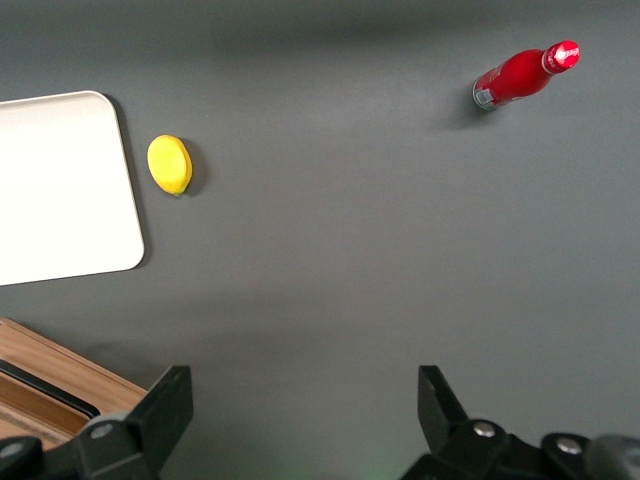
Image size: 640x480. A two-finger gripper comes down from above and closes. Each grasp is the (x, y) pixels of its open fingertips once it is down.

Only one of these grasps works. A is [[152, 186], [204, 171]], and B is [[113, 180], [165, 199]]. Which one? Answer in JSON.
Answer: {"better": "A", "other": "misses"}

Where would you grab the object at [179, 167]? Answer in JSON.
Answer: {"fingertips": [[145, 171], [203, 162]]}

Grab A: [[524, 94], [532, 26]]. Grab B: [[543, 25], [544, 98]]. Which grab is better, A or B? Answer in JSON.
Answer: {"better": "B", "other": "slips"}

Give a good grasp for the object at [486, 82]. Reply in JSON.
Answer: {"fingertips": [[540, 29], [550, 97]]}

